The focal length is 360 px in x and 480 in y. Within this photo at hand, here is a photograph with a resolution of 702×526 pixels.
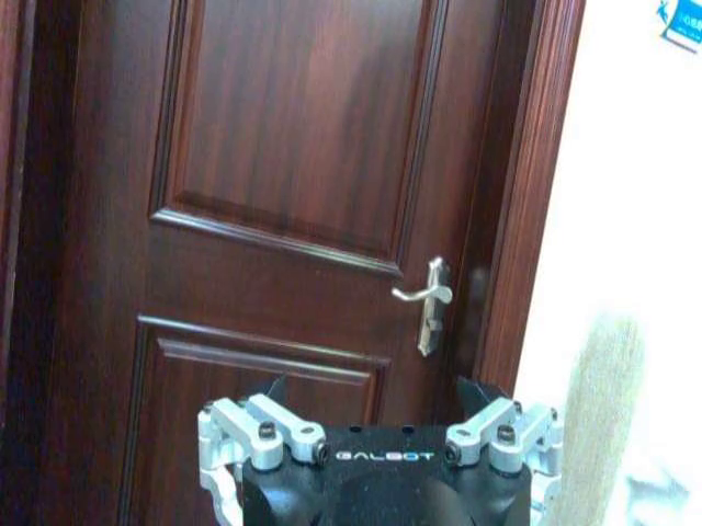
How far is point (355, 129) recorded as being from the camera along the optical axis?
661mm

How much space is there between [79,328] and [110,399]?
0.343 ft

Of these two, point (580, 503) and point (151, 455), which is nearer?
point (151, 455)

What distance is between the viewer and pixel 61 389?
23.74 inches

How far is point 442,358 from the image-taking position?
728 mm

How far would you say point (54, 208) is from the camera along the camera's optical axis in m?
0.54

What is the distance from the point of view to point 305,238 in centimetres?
66.1

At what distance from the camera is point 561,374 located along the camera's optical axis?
0.69 m

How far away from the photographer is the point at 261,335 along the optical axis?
0.66m

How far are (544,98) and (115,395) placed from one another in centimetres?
82.9

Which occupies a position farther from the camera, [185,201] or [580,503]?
[580,503]

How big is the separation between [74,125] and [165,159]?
0.13m

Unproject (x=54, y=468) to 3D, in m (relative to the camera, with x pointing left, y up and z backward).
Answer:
(0.517, -0.261, -0.613)

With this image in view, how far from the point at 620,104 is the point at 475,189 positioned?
0.28 metres

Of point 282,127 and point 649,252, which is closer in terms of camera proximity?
point 282,127

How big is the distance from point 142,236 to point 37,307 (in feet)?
0.52

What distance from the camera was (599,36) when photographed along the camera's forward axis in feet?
2.12

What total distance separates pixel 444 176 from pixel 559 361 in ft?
1.12

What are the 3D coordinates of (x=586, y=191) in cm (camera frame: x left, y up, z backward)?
(-42.1, 10.2, -66.6)

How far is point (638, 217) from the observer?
0.69 metres

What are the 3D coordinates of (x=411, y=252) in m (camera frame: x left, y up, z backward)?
(-0.105, 0.018, -0.703)
